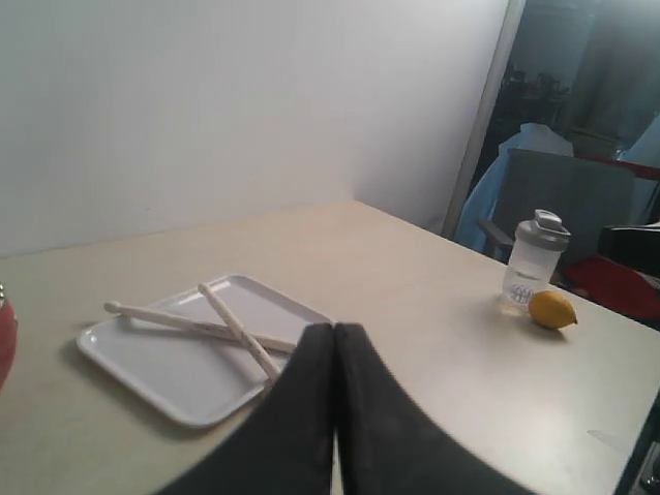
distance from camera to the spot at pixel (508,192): 165.3 cm.
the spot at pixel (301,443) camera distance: 7.1 cm.
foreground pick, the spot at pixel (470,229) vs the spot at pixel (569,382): The spot at pixel (569,382).
